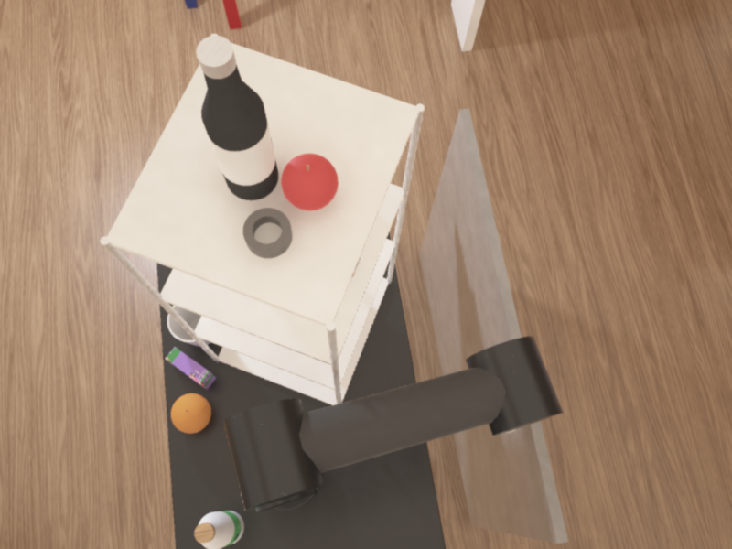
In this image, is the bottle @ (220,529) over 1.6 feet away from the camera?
yep
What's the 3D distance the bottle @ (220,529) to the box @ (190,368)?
1.1 feet
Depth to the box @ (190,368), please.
4.4 feet
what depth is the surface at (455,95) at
8.1 feet
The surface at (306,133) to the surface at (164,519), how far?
5.2 feet
